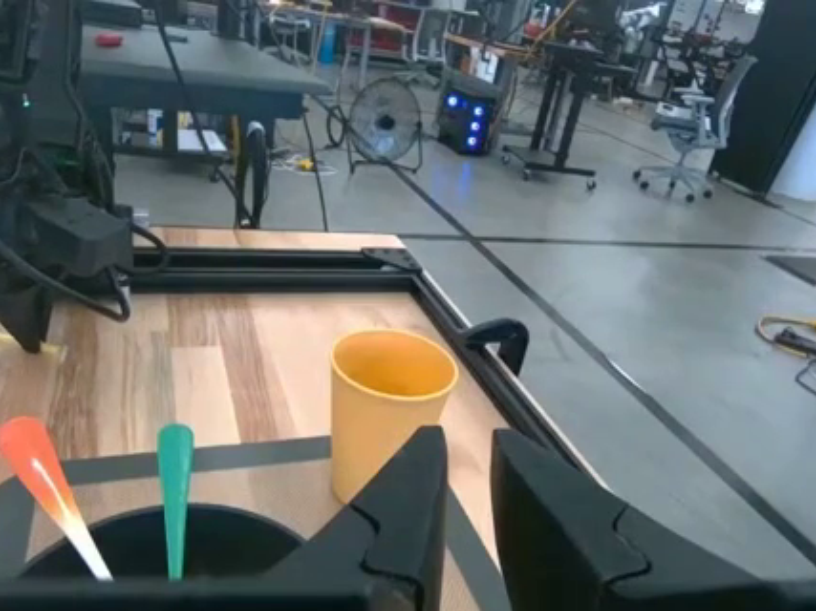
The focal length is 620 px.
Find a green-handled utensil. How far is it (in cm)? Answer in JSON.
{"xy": [172, 436], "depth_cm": 30.2}
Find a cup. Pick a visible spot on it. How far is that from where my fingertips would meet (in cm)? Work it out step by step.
Where the fingertips would meet: at (469, 452), depth: about 10.9 cm
Cup: at (394, 369), depth: about 42.2 cm
Ahead = object depth - fingertip depth = 42.2 - 10.9 = 31.3 cm
Right of the fingertips: about -2.1 cm
Down from the fingertips: about -0.3 cm
Distance = sqrt(ahead^2 + right^2 + down^2) = sqrt(31.3^2 + (-2.1)^2 + (-0.3)^2) = 31.4 cm
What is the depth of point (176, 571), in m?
0.288
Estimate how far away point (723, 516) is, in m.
1.796
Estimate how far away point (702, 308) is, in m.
3.150
